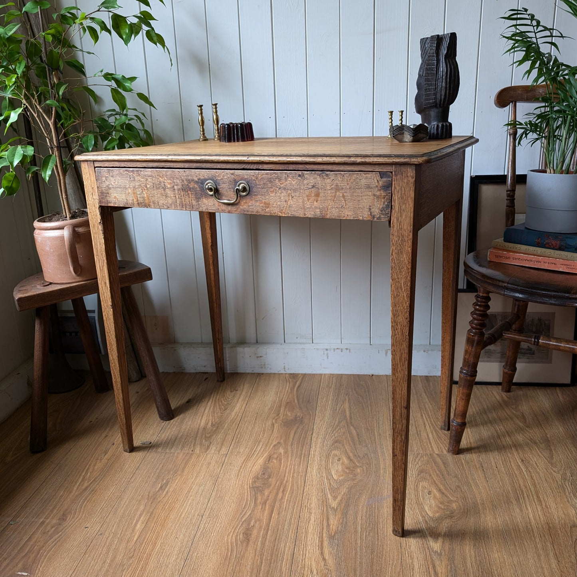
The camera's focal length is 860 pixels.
- Estimate how far from the lens the terracotta plant pot near (65,249) is.
- Seen from the camera, the terracotta plant pot near (65,249) lies at a depth of 2.28 meters.
- Report the depth value at the antique brass hardware near (238,191).
- The depth of the antique brass hardware near (238,191) is 1.94 meters.
- Depth to the brass candlestick near (216,121), please.
- The camera sees the brass candlestick near (216,121) at a depth of 2.43 meters.
